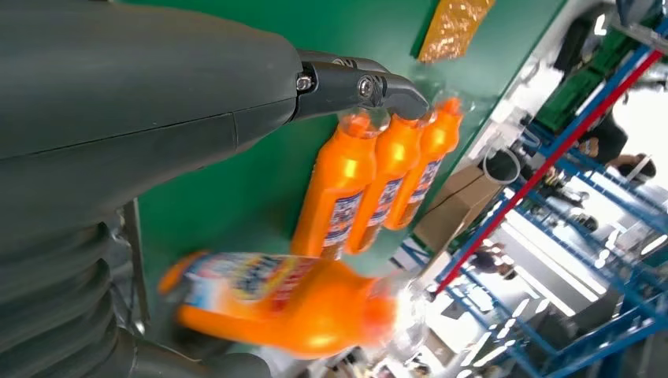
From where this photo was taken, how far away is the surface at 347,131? Approx. 39.5 cm
